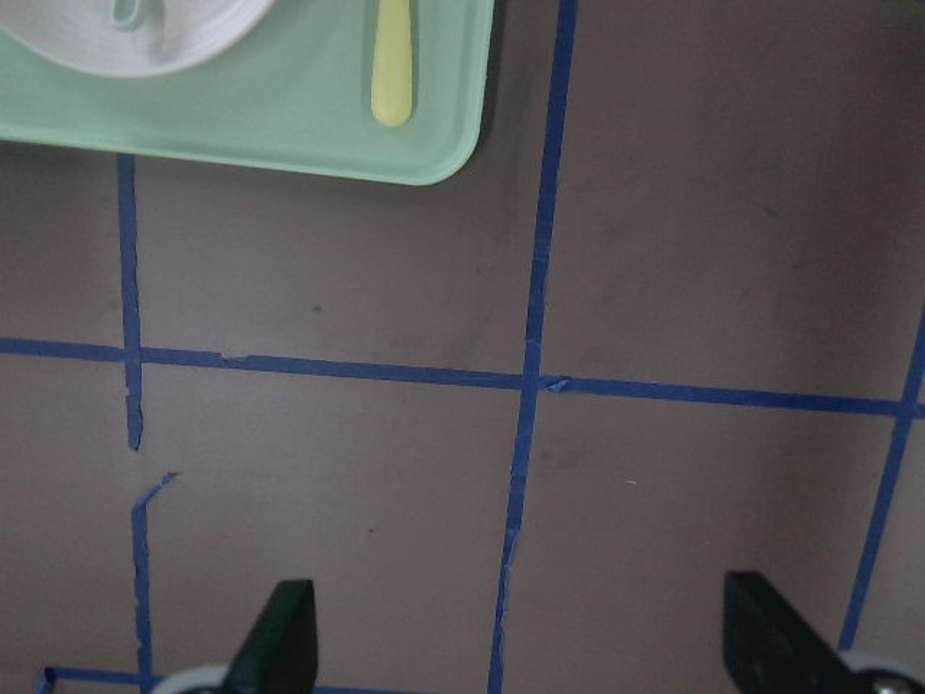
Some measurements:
The approach-axis offset between the TCP and the blue tape grid at column 133, row 354 is 24.8 centimetres.
From the hand's current position, the blue tape grid at column 133, row 354 is to the left.
Looking down the gripper's axis, the fingertips are behind the plate at column 72, row 32 by 20.9 centimetres.
Centering the tool tip on the plate at column 72, row 32 calls for a sideways translation of 22.0 centimetres left.
